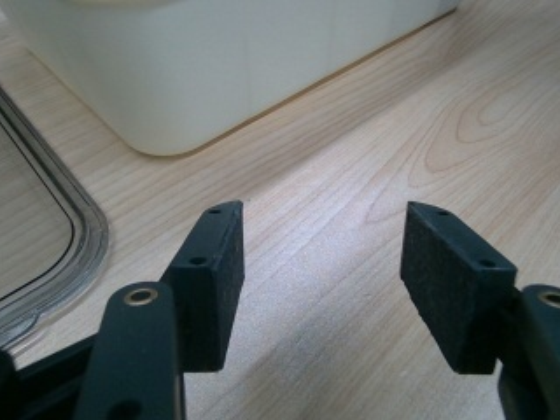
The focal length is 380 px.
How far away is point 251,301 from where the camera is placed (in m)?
0.135

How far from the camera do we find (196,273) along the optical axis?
7.1 centimetres

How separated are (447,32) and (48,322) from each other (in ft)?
0.966

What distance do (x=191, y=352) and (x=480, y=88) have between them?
224mm

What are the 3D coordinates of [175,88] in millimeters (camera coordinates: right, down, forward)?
(-42, -49, 155)

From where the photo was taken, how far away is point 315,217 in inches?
6.28

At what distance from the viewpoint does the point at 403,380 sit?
0.116 metres

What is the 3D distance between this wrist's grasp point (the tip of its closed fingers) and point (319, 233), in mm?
41

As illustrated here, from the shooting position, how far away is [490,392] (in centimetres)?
11.3

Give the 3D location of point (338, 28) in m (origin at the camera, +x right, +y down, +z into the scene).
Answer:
(0.031, -0.097, 0.202)

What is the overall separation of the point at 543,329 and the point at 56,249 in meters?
0.157

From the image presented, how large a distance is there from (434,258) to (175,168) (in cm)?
13.0

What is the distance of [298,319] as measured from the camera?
0.428 feet

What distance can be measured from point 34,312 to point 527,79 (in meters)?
0.280

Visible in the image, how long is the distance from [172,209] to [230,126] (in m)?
0.054

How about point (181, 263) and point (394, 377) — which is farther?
point (394, 377)

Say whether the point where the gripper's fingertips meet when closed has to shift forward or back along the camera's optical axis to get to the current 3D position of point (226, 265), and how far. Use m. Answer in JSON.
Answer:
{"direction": "back", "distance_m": 0.032}

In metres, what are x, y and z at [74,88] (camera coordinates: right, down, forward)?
(-0.111, -0.066, 0.206)

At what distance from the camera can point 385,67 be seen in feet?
0.780

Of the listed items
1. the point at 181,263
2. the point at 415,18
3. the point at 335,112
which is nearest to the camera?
the point at 181,263

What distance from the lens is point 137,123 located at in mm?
166

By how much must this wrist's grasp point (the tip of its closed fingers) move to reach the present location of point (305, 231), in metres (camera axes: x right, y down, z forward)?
(-0.001, 0.001, 0.041)

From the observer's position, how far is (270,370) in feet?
0.391

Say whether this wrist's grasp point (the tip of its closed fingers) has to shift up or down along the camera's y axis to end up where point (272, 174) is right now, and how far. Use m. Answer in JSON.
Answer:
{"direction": "up", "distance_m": 0.024}

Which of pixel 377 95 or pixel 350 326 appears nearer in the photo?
pixel 350 326

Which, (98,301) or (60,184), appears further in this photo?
(60,184)

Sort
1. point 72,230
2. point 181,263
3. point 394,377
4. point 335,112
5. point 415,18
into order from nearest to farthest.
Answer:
point 181,263 → point 394,377 → point 72,230 → point 335,112 → point 415,18
